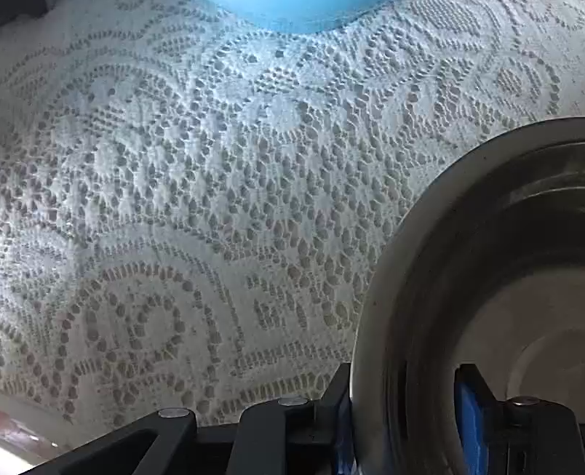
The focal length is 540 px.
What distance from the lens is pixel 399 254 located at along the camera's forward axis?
0.436ft

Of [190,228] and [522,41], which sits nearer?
[190,228]

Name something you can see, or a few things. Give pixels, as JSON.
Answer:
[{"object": "lace cloth", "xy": [151, 203]}]

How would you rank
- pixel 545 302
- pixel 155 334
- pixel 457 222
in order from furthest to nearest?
1. pixel 155 334
2. pixel 545 302
3. pixel 457 222

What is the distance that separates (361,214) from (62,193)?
0.124 meters

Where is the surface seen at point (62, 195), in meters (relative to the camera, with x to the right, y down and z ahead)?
(-0.096, -0.017, 0.212)

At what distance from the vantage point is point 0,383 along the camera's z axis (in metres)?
0.185

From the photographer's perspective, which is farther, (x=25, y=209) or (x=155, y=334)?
(x=25, y=209)

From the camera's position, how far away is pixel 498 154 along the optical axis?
142 millimetres

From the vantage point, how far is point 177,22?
9.56 inches

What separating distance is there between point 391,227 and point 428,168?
30mm

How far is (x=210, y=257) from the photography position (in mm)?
200

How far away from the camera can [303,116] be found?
218 millimetres

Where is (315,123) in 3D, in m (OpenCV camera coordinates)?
(0.008, -0.046, 0.217)

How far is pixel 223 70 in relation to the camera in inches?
9.08

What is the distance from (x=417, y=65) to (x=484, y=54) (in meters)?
0.034

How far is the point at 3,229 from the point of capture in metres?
0.208

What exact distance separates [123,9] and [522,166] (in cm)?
20.8
